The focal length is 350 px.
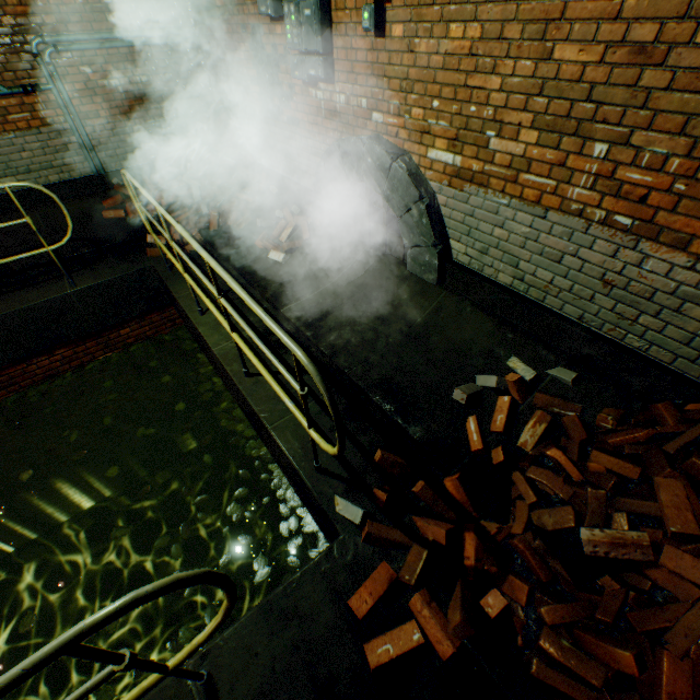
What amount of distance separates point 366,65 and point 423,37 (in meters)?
0.74

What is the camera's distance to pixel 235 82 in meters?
5.48

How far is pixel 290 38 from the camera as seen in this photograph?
3736 mm

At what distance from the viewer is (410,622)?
6.48 feet

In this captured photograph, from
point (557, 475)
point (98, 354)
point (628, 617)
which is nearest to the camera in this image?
point (628, 617)

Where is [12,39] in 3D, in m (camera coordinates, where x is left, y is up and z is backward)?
(4.51, 4.14, -4.68)

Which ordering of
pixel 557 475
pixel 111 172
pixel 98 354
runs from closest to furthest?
pixel 557 475, pixel 98 354, pixel 111 172

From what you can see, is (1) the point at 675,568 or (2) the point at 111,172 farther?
(2) the point at 111,172

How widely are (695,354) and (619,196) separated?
3.73 feet

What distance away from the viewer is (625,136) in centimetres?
207

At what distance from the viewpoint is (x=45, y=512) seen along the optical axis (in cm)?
631

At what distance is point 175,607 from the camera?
631 centimetres

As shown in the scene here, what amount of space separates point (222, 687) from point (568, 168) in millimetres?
3739

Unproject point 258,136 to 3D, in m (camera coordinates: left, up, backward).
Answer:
(1.47, 3.45, -5.65)

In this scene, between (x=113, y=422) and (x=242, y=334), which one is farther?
(x=113, y=422)

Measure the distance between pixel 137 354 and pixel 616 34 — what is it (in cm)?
622

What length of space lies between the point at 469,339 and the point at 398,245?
1.42 m

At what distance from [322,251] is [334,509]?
10.6 ft

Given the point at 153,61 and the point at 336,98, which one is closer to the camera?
the point at 336,98

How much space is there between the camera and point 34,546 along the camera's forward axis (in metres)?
6.35

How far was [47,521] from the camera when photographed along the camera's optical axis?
253 inches

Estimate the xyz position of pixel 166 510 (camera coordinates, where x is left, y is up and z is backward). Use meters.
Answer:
(3.77, -3.30, -7.20)

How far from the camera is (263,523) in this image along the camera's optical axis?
6.82 metres
